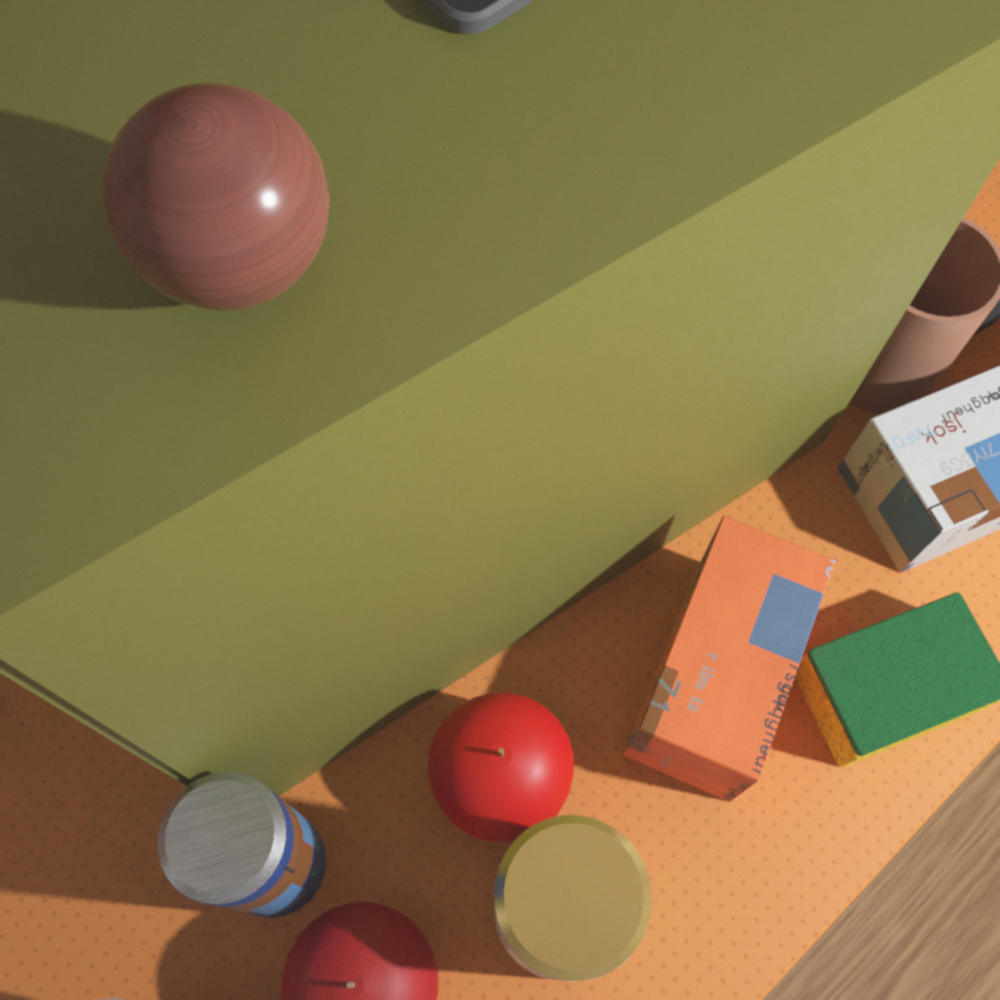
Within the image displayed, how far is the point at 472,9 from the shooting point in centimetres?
35.0

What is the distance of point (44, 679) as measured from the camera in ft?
1.083

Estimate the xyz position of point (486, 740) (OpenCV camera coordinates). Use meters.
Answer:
(-0.007, 0.116, 0.558)

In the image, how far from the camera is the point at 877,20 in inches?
14.17

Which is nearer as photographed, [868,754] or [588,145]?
[588,145]

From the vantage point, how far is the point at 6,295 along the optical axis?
1.053 ft

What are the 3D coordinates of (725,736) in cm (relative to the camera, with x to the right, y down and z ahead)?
(10.8, 11.3, 55.3)

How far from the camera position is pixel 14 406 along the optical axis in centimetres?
30.8

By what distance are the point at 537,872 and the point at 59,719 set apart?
0.296 meters

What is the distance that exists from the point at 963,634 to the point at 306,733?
0.343m

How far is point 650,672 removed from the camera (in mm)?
640

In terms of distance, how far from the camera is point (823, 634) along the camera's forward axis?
2.127 feet

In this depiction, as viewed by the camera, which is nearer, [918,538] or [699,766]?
[699,766]

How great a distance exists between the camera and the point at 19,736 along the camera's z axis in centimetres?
62.5

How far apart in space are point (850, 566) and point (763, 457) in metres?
0.090

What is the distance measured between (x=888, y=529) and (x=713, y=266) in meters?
0.334

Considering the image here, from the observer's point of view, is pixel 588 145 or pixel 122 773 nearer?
pixel 588 145
